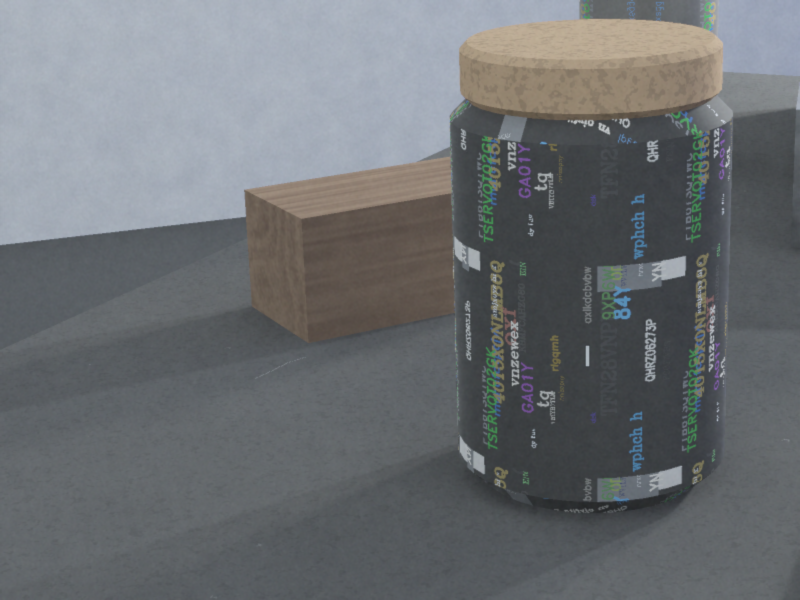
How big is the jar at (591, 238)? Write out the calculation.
Actual span ~ 13.4 cm
Edges: (591, 19), (591, 512)
Span in the image = 512 - 19 = 493 px
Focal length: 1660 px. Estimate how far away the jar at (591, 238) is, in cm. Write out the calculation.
Distance from the camera = focal length * actual span / span in the image = 1660 * 13.4 / 493 = 45.1 cm
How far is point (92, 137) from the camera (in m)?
4.120
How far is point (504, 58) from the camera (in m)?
0.413
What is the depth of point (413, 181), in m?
0.609
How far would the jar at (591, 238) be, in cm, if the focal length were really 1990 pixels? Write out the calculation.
Distance from the camera = focal length * actual span / span in the image = 1990 * 13.4 / 493 = 54.1 cm
